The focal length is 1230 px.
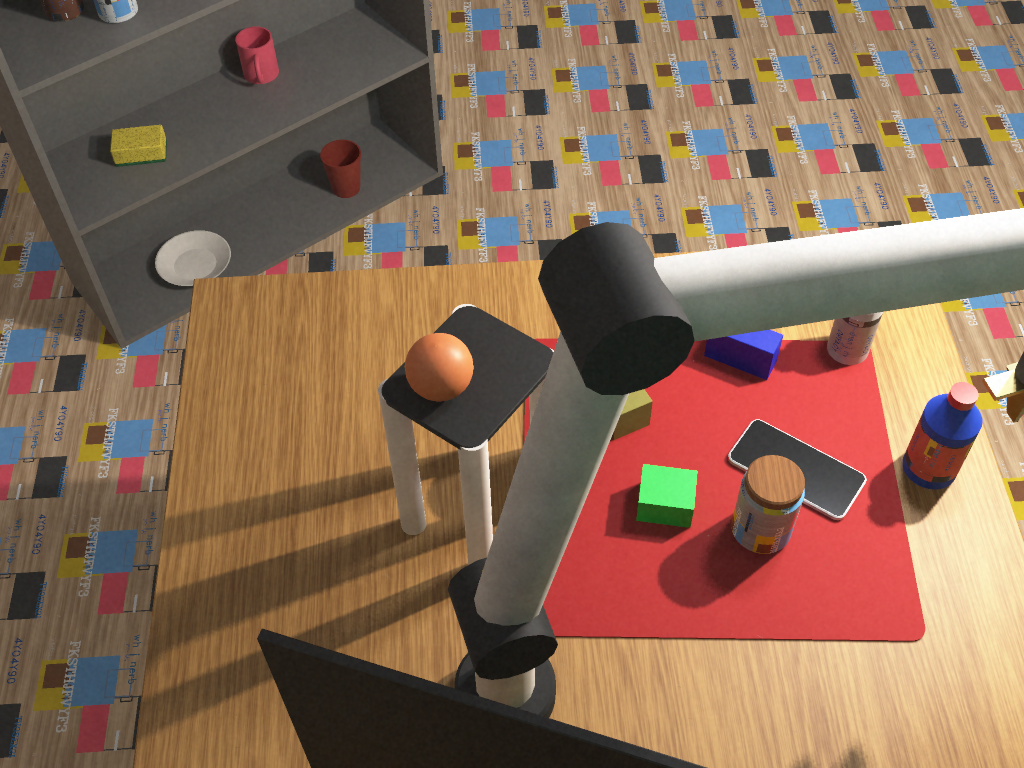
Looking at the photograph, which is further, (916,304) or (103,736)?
(103,736)

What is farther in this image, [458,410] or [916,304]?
[458,410]

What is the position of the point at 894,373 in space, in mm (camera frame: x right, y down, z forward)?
(486, -13, 1566)

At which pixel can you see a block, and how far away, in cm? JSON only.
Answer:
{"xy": [747, 351], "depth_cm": 153.5}

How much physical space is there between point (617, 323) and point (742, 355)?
2.571ft

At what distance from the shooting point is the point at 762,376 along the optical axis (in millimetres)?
1557

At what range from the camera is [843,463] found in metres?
1.474

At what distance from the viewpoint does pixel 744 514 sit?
4.487ft

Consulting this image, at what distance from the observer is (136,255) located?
8.544ft

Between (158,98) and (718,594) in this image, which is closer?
(718,594)

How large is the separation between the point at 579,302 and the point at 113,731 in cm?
149.9

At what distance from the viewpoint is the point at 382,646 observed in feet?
4.439

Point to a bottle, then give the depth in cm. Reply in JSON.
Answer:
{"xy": [943, 437], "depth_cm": 138.3}

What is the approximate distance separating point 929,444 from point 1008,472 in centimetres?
96.9

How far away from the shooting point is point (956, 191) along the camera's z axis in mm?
2700

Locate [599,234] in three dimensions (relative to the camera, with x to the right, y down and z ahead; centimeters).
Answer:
(5.9, -10.1, 83.7)

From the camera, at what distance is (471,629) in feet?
3.724

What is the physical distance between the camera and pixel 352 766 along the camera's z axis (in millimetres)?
1003

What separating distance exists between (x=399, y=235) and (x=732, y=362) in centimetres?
123.4
